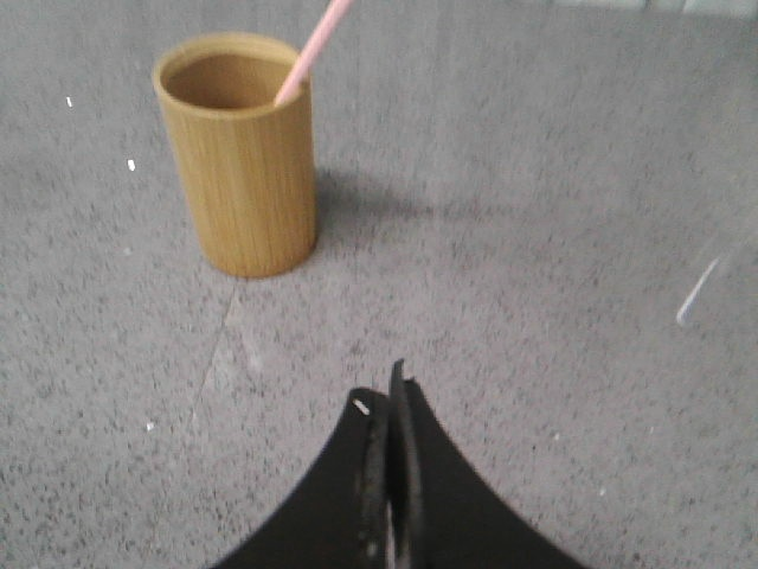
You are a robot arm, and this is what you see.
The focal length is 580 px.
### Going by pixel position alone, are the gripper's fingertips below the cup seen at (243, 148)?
Yes

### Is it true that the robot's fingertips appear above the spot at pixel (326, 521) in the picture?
Yes

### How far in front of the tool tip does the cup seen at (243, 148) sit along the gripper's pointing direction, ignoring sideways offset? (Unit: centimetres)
Approx. 20.7 centimetres

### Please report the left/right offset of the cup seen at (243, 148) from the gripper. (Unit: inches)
2.9 inches left

